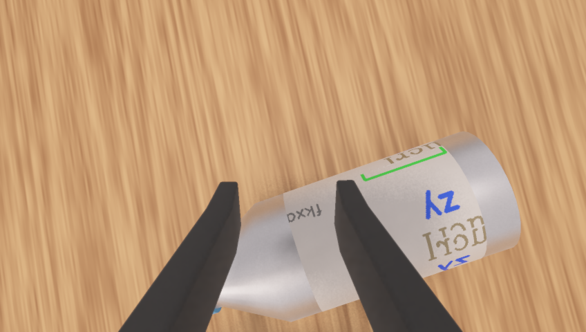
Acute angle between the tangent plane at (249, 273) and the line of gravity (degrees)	61
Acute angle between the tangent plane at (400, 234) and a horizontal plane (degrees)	6
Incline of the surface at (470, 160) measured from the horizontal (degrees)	33
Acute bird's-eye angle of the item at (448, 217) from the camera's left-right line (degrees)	19
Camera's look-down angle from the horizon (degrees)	84
